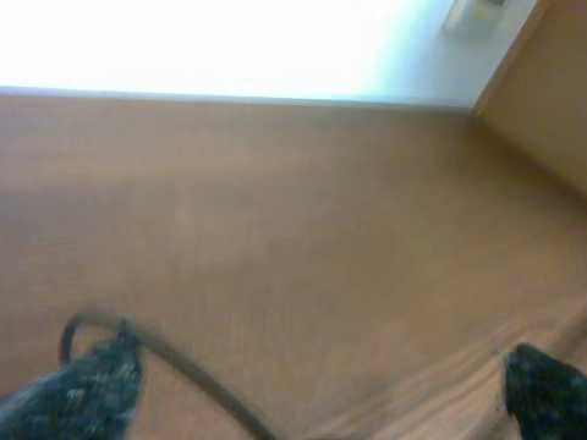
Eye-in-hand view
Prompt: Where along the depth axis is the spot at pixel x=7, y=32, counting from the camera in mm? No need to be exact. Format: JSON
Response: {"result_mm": 364}

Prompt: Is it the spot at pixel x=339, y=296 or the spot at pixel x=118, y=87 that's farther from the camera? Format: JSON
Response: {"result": "spot at pixel x=118, y=87"}

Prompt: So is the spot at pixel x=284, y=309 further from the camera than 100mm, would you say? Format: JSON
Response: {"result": true}

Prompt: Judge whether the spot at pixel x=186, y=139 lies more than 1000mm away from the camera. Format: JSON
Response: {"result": false}

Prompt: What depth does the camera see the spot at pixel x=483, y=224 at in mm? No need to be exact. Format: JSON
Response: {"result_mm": 463}

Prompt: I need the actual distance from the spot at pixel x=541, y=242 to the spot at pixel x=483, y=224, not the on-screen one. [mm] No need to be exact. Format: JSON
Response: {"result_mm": 85}

